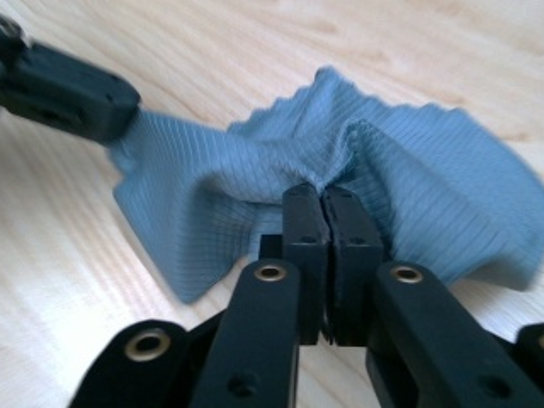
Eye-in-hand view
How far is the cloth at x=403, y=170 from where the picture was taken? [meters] Close to 0.098 m.
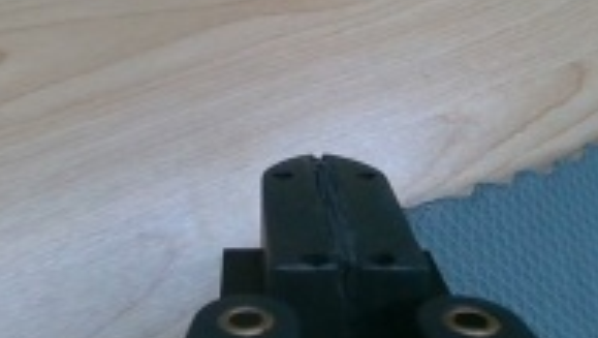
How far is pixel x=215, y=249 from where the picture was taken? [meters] Close to 0.153 m.
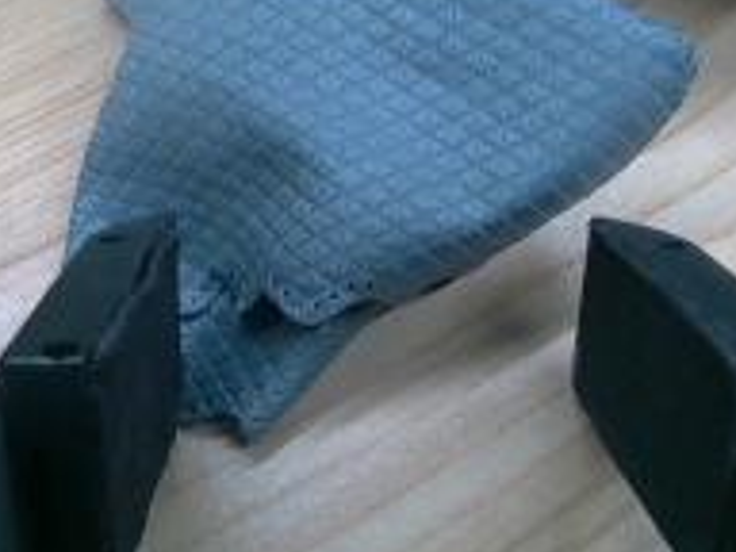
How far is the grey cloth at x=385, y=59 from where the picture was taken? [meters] Close to 0.087 m.
